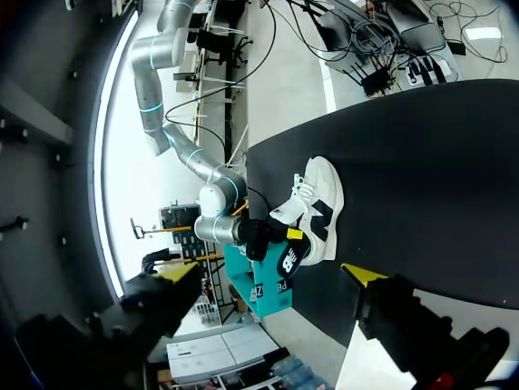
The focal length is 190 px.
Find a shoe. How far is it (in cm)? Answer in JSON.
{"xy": [320, 191], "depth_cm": 45.0}
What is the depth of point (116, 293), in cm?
228.0
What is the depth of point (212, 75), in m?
3.05
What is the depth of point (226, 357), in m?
2.20
